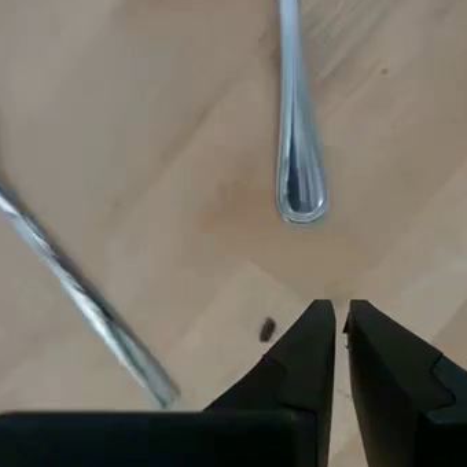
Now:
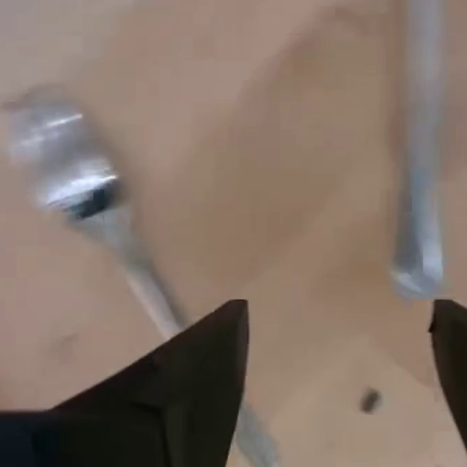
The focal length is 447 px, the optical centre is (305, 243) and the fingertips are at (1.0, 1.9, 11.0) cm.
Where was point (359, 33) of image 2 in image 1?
out of view
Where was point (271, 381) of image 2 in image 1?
[156, 318]
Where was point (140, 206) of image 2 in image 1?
out of view
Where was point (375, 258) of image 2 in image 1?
[256, 184]
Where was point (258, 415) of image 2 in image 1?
[148, 351]
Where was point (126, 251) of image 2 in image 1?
out of view
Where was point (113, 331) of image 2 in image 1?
out of view
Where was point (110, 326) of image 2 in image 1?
out of view
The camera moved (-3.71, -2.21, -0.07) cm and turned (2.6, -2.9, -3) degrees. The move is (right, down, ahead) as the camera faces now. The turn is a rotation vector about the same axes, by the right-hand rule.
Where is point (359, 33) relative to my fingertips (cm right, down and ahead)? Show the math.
Same point in image 1: out of view, so can't triangulate
Estimated depth ≈ 16.1 cm
Right of the camera = (x - centre x) · depth / focal length = (359 - 305) · 16.1 / 447 = 1.9 cm
Down from the camera = (y - centre y) · depth / focal length = (33 - 243) · 16.1 / 447 = -7.6 cm
From the fingertips = (right, down, depth) - fingertips = (1.9, -7.6, 16.1) - (1.0, 1.9, 11.0) = (0.9, -9.5, 5.1) cm
Between the fingers? no
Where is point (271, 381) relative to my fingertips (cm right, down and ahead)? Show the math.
Same point in image 1: (156, 318)
Lens distortion: small
Without the rotation = (156, 318) rotated by (-2.6, 2.9, 3) degrees = (175, 330)
Shift in x = 175 - 271 = -96 px
Pixels from centre = 175 - 305 = -130 px
Depth = (focal length · move right - pixels from centre · move ahead) / shift = (447 · (-3.71) - (-130) · (-0.07)) / (-96) = (-1658.37 - 9.1) / (-96) = -1667.47 / (-96) = 17.4 cm
Right of the camera = (x - centre x) · depth / focal length = (271 - 305) · 17.4 / 447 = -1.3 cm
Down from the camera = (y - centre y) · depth / focal length = (381 - 243) · 17.4 / 447 = 5.4 cm
From the fingertips = (right, down, depth) - fingertips = (-1.3, 5.4, 17.4) - (1.0, 1.9, 11.0) = (-2.3, 3.5, 6.4) cm
Between the fingers? no
